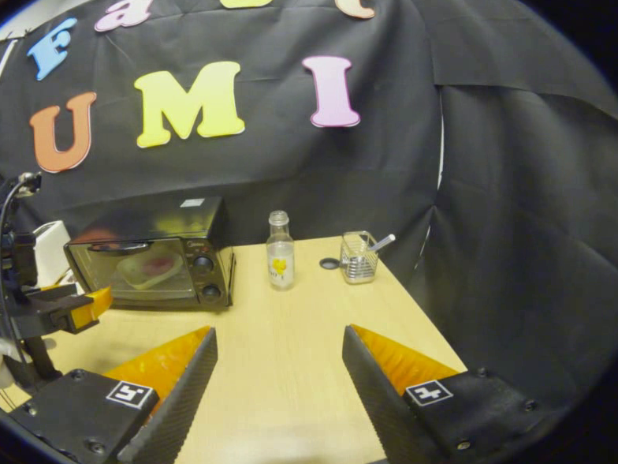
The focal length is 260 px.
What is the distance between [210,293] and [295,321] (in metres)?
0.175

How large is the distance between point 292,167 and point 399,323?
0.589 meters

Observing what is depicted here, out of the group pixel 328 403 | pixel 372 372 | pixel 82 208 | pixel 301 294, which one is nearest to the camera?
pixel 372 372

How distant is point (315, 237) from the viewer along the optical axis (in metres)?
0.891

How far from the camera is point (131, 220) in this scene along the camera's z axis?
1.510 feet

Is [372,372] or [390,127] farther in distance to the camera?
[390,127]

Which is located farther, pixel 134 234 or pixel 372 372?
pixel 134 234

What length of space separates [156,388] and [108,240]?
0.446 metres

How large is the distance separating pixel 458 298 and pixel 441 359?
57.2 centimetres

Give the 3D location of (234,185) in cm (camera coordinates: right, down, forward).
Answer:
(-23.2, -17.0, 75.8)

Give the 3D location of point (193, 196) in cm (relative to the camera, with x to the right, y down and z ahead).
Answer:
(-36.7, -13.3, 74.1)

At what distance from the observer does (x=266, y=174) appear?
76.7 cm

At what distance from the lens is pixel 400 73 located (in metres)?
0.707

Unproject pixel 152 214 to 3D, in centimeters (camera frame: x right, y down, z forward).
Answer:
(-35.1, -4.8, 48.9)

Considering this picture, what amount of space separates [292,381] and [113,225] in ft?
1.676

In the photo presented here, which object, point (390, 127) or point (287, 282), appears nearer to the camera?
point (287, 282)

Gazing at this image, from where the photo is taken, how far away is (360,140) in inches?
30.84

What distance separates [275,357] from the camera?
372 mm

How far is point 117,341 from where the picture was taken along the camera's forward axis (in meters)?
0.349

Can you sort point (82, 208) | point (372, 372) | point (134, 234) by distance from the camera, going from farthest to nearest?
point (82, 208), point (134, 234), point (372, 372)

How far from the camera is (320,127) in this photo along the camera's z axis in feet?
2.433

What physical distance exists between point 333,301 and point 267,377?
238mm

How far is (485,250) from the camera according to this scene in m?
0.682
